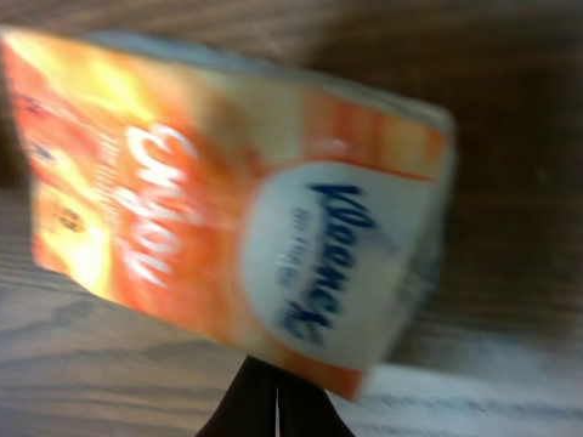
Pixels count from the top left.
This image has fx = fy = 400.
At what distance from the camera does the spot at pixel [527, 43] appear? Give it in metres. Around 0.063 metres.
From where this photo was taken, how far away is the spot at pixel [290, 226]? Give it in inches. Around 2.5 inches.
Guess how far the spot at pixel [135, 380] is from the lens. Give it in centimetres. Around 13.6 centimetres.
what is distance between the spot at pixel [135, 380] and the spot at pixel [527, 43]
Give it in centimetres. Around 14.5 centimetres.
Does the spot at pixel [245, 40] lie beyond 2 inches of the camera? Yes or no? Yes.
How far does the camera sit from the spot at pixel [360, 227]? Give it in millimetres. Around 61 millimetres.
